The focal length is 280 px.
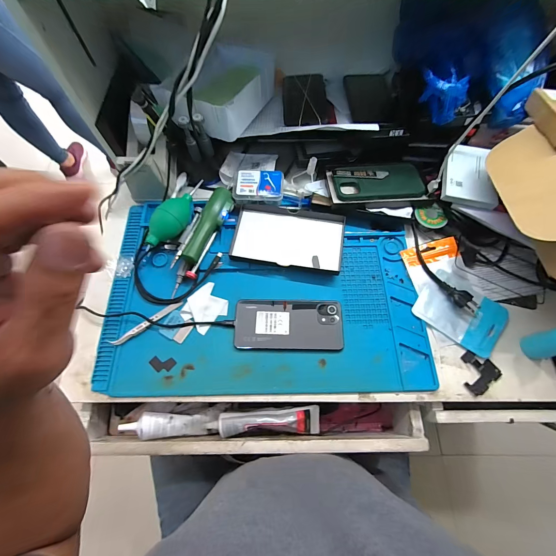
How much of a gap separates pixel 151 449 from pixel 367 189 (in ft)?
1.686

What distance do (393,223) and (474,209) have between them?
0.119 metres

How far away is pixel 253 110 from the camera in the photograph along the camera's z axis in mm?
463

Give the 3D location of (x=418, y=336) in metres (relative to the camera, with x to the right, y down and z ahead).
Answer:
(0.205, 0.086, 0.411)

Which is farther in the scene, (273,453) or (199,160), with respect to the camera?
(199,160)

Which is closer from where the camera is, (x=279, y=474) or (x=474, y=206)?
(x=279, y=474)

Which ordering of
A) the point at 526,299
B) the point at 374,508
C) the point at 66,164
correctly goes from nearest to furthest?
1. the point at 374,508
2. the point at 526,299
3. the point at 66,164

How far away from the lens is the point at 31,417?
0.194m

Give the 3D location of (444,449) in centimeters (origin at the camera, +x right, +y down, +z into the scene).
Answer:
(58.6, 60.1, 98.9)

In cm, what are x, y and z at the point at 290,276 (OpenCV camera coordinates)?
(2.0, -0.3, 45.3)

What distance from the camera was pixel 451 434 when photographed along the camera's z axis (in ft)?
3.252

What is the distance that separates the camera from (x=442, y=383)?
0.391 metres

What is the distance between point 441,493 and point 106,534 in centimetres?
102.2

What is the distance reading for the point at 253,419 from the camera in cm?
40.1

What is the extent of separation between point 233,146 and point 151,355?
0.403 m

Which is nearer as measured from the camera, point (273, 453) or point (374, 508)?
point (374, 508)

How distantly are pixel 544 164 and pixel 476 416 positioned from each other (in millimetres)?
341

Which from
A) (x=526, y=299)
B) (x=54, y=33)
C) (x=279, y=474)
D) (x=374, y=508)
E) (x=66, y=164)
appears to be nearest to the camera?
(x=374, y=508)

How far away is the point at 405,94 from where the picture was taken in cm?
54.6

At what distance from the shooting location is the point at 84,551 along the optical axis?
1.271 ft

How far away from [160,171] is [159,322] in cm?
24.5

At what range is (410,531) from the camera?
0.233 metres

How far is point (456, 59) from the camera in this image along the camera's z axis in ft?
1.372
